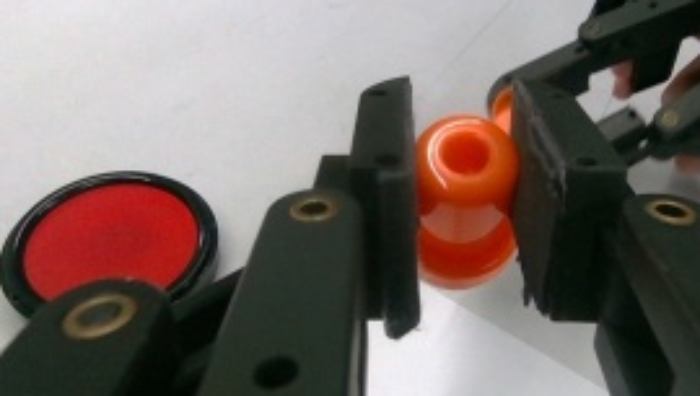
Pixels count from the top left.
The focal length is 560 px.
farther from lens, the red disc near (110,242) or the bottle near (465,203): The red disc.
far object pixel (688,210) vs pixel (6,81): Pixel (6,81).
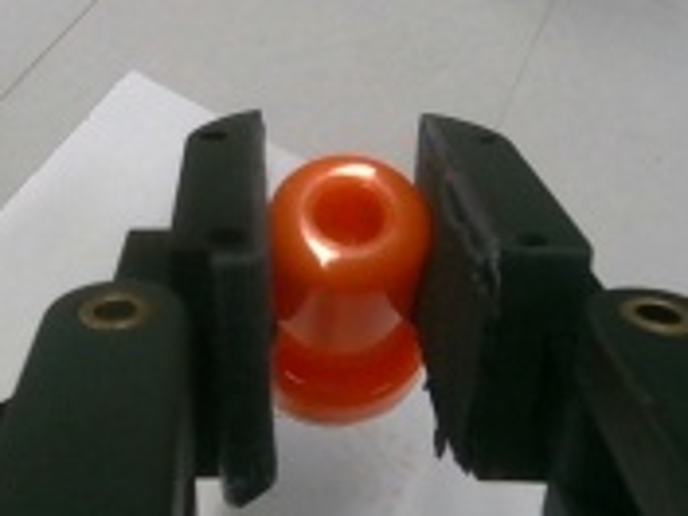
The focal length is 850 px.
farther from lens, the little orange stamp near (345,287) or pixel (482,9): Pixel (482,9).
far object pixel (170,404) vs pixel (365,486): Pixel (365,486).
